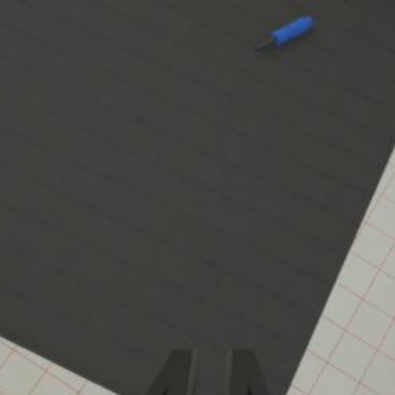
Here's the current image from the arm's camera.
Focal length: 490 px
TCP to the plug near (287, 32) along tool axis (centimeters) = 32.0
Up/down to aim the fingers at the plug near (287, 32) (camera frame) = up
